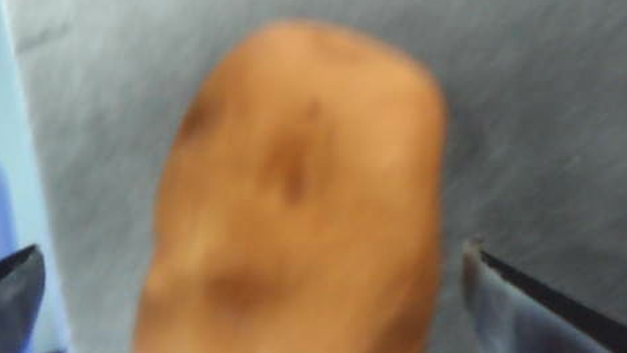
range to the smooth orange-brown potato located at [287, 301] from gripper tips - 3.2 cm.
